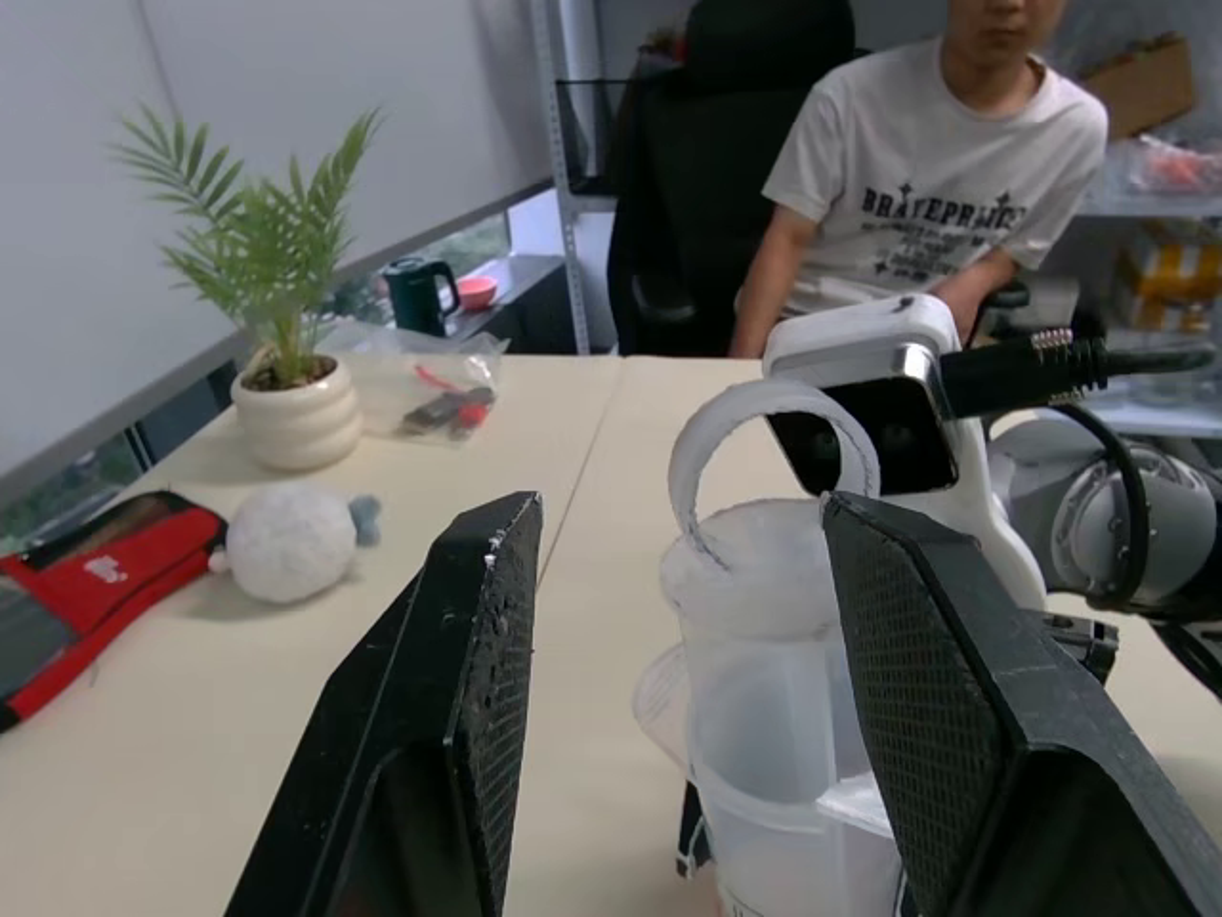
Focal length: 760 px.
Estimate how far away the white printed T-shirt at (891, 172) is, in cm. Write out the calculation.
Actual size ≈ 47.2 cm
Opposite edges: (768, 196), (1106, 131)
Apparent size = √((1106 - 768)² + (196 - 131)²) = 344 px
Distance = focal length × actual size / apparent size = 760 × 47.2 / 344 = 104.3 cm
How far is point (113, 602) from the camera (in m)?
0.466
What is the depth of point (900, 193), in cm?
108.7
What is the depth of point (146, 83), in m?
0.813
